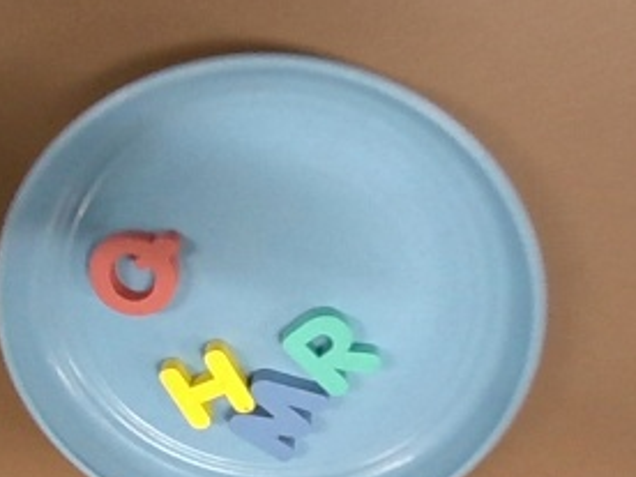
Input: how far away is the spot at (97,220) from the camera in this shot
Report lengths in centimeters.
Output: Roughly 32.4 cm
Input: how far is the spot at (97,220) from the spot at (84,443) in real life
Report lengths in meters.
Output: Roughly 0.091 m
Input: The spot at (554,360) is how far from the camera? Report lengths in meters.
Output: Roughly 0.351 m
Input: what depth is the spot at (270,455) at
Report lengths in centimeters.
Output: Roughly 36.4 cm
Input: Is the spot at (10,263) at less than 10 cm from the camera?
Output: No
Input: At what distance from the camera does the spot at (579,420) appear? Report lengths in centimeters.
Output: Roughly 36.2 cm
